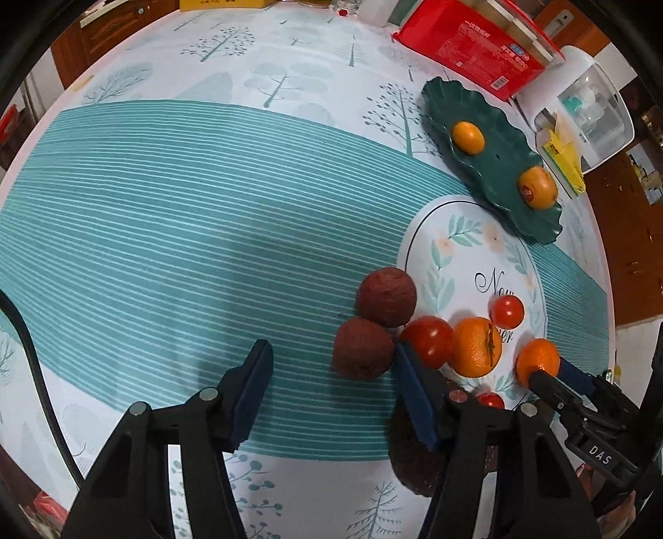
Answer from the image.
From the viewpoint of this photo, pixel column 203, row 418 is 62 mm away.
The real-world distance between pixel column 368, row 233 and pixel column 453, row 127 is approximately 188 mm.
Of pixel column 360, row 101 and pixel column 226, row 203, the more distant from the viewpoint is pixel column 360, row 101.
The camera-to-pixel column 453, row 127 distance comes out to 219 mm.
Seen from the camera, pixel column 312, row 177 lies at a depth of 158 mm.
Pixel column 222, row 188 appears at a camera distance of 140 mm.
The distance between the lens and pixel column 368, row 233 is 158 mm.
